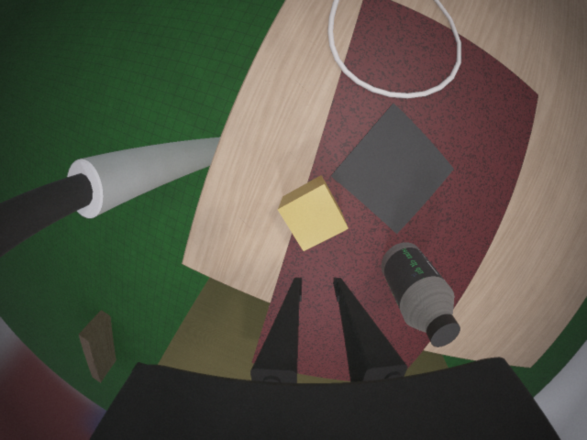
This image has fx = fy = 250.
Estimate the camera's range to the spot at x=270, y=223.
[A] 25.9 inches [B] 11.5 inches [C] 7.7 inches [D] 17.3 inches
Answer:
B
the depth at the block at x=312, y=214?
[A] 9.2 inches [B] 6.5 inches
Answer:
A
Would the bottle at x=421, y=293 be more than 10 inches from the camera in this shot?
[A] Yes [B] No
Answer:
B
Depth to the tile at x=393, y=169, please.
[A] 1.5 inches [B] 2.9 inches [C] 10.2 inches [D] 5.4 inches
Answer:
C
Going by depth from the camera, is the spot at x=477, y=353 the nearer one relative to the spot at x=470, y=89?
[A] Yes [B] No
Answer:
B
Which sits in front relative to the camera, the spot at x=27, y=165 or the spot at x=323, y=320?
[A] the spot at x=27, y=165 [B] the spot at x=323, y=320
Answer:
B
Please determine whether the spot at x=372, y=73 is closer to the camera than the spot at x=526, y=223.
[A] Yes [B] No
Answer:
A
